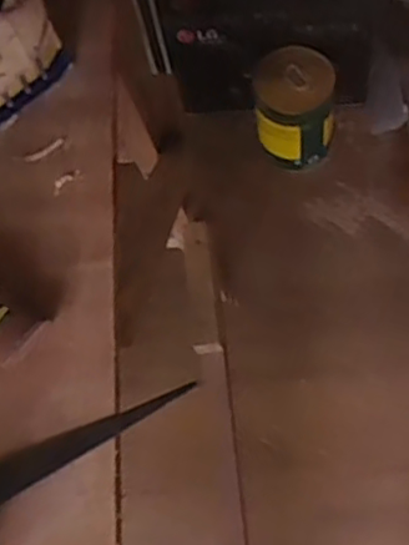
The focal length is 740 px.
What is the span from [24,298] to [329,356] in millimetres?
906

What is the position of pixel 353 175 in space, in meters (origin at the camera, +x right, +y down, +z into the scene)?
(0.307, -0.199, 1.519)

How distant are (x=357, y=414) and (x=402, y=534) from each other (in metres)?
0.22

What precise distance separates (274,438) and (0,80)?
0.91 metres

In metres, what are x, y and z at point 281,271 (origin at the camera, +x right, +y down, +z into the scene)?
(0.151, -0.002, 1.447)

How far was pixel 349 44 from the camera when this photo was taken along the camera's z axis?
143.0cm

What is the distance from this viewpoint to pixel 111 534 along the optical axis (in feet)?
1.57

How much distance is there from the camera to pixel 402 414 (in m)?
1.33

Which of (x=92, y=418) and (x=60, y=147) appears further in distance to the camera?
(x=60, y=147)

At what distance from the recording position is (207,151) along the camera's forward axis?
5.121 feet

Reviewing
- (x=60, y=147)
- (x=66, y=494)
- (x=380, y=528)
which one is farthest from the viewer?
(x=380, y=528)

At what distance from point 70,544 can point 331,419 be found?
92.0 centimetres

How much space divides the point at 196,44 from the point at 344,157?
1.235 ft

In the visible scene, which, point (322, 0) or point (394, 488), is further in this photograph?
point (322, 0)

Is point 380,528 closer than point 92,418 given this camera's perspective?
No

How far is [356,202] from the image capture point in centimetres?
149.5

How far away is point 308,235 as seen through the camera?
1489 mm

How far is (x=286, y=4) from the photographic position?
1532 mm

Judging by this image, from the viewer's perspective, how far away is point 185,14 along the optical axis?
4.602 ft

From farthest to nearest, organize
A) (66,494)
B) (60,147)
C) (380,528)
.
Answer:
(380,528) → (60,147) → (66,494)

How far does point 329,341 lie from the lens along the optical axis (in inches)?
53.91

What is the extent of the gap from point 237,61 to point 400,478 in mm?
840

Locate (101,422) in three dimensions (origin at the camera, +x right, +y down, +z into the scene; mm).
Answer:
(-69, 102, 508)
